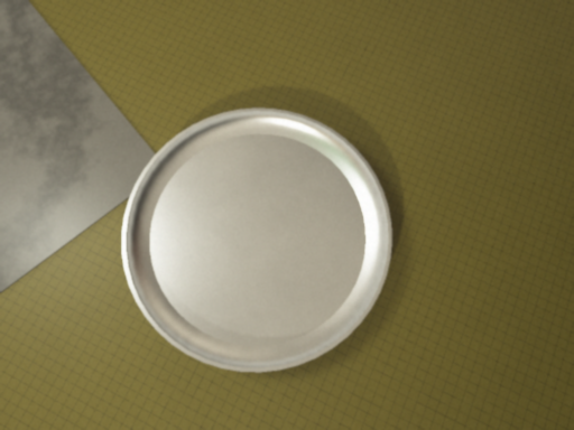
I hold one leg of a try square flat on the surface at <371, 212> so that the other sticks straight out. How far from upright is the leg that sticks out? About 31 degrees.
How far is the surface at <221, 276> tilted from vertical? About 90 degrees.
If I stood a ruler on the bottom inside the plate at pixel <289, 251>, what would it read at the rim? About 1.6 cm.
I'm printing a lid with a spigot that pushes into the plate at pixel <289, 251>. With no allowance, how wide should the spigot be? About 22.1 cm.
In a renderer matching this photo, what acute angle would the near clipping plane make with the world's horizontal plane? About 15 degrees.
